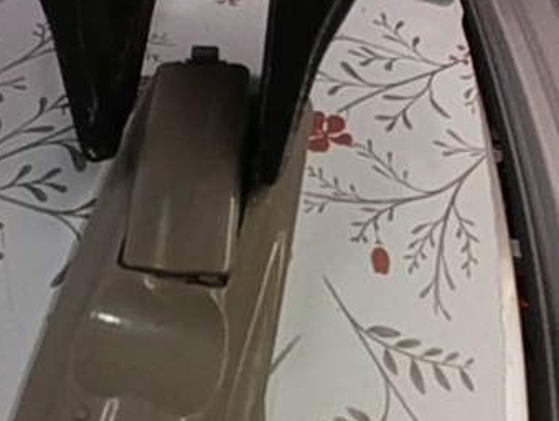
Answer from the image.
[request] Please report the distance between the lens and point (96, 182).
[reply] about 15.4 cm
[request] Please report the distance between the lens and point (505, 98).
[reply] about 21.3 cm
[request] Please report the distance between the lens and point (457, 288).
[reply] about 15.1 cm
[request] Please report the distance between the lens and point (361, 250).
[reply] about 15.3 cm
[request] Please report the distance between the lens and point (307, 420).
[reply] about 12.2 cm
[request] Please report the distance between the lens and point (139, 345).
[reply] about 10.3 cm
